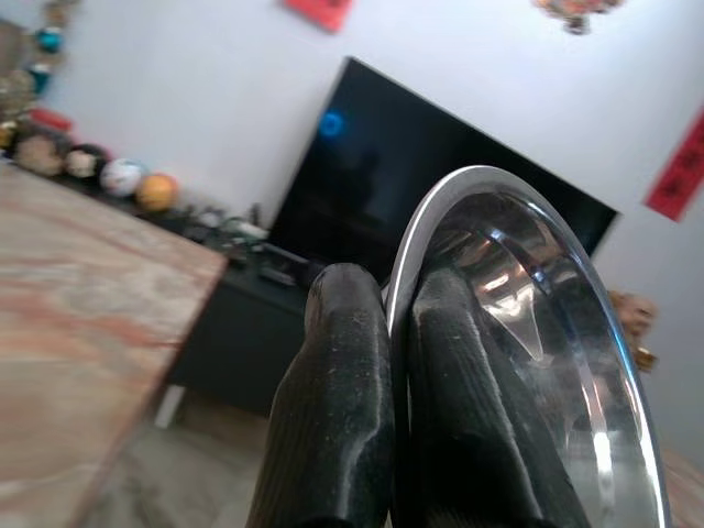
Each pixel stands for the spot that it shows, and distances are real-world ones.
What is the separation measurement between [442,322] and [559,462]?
1.01 inches

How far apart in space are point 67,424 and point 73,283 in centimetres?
22.3

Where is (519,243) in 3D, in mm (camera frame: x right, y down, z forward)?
(68, -10, 183)

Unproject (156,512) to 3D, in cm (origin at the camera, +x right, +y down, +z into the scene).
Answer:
(-47.0, 57.8, 105.4)

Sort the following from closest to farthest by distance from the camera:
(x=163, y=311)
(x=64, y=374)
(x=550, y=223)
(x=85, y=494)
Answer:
(x=550, y=223) → (x=85, y=494) → (x=64, y=374) → (x=163, y=311)

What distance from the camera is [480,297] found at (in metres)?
0.181

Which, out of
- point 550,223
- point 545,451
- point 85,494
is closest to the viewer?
point 545,451

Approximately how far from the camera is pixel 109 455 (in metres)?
0.310

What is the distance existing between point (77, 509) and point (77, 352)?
0.165 metres

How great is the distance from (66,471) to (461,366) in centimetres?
31.9

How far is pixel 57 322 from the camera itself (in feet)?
1.364

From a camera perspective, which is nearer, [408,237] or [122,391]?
[408,237]

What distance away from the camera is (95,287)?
1.643 feet

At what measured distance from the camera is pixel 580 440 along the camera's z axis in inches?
7.25

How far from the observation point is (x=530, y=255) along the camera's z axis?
187 millimetres

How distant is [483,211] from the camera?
16.0cm

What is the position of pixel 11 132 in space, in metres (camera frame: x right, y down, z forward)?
(-0.942, -0.374, 1.213)

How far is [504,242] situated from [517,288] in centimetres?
2.3

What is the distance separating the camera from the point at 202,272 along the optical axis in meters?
0.698

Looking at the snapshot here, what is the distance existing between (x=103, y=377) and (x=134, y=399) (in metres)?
0.035

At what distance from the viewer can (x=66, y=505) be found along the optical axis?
265 mm

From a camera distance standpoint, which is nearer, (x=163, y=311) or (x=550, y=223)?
(x=550, y=223)

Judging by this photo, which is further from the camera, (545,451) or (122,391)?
(122,391)
